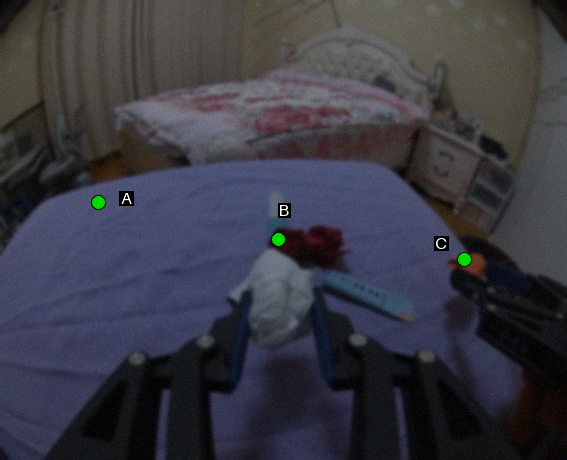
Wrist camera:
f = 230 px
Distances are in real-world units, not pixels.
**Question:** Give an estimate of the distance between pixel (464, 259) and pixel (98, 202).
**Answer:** around 18.8 inches

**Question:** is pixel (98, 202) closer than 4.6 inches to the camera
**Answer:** no

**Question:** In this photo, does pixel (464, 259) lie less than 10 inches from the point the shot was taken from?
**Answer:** yes

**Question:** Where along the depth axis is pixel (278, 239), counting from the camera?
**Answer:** around 7.7 inches

